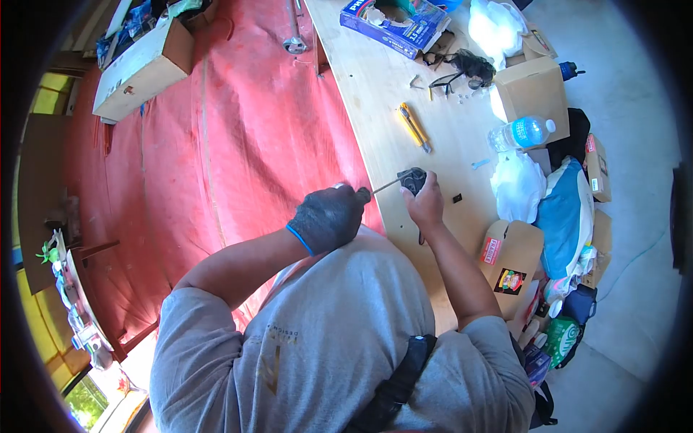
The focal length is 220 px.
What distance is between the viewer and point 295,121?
1186 millimetres

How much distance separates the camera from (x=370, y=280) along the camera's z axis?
0.999 ft

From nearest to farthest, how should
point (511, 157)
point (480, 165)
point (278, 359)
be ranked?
point (278, 359) → point (511, 157) → point (480, 165)

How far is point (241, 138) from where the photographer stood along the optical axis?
1141 mm

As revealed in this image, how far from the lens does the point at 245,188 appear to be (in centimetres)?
117.6

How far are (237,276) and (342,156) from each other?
1.105 meters

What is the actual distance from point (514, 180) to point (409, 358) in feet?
1.811

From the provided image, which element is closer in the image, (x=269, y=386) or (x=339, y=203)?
(x=269, y=386)

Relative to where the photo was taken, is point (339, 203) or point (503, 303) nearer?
point (339, 203)

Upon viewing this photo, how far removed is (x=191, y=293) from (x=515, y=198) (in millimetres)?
767

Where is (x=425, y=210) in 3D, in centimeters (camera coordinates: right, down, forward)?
(16.3, -1.7, 47.0)

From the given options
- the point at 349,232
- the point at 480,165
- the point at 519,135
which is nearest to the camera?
the point at 349,232

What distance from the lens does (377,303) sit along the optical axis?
0.884 feet

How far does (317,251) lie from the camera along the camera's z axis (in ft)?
1.105

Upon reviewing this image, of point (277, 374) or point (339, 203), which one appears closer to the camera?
point (277, 374)

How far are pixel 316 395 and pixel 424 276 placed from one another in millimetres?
529

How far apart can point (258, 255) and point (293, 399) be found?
0.216 m

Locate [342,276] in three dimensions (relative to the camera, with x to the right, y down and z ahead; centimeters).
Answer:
(-1.3, 8.0, 30.1)

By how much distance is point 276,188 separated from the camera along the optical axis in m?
1.250

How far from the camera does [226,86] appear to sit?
1.094m

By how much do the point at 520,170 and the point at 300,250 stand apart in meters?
0.587

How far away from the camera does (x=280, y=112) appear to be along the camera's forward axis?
116.1 centimetres

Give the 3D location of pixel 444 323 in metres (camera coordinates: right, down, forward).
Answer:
(0.309, 0.349, 0.628)
